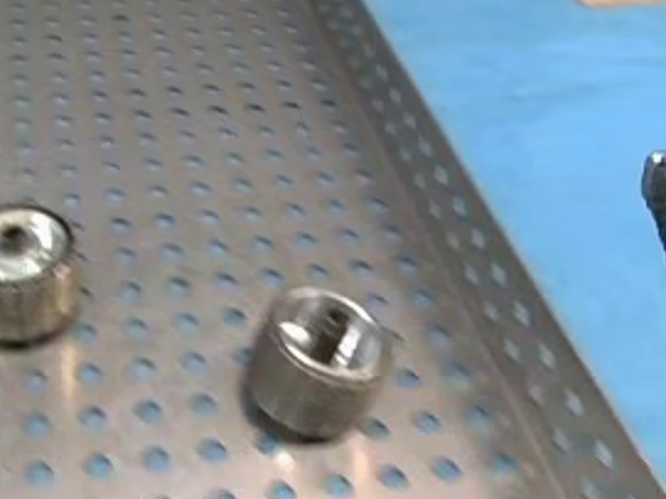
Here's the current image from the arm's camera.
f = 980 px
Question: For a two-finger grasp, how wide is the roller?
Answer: About 34 mm.

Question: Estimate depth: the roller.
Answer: About 253 mm.

